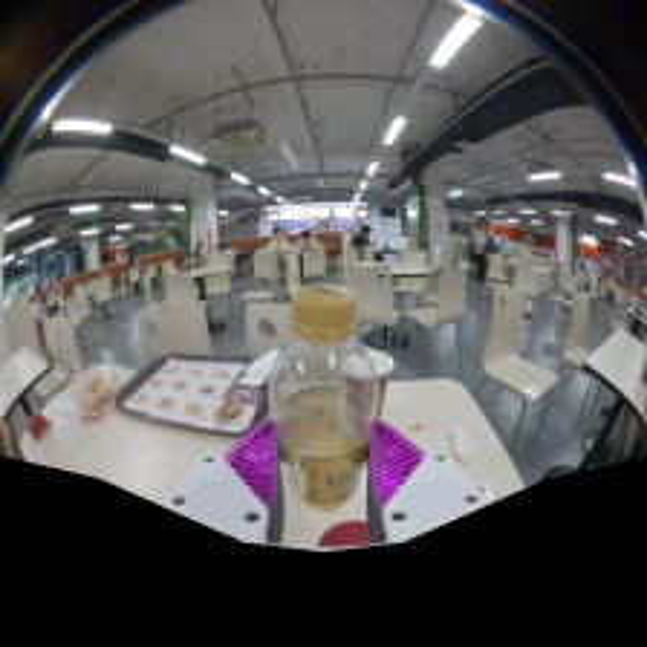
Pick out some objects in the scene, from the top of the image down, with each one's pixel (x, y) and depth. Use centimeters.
- white chair: [313, 261], 404.5 cm
- white chair: [264, 270], 382.3 cm
- white chair: [371, 281], 165.7 cm
- white chair: [215, 284], 328.1 cm
- white chair: [177, 287], 222.6 cm
- white chair: [449, 307], 169.2 cm
- white chair: [267, 324], 81.5 cm
- white chair: [183, 330], 83.4 cm
- paper cup: [382, 362], 41.2 cm
- white crumpled napkin: [261, 368], 58.2 cm
- white chair: [530, 382], 90.1 cm

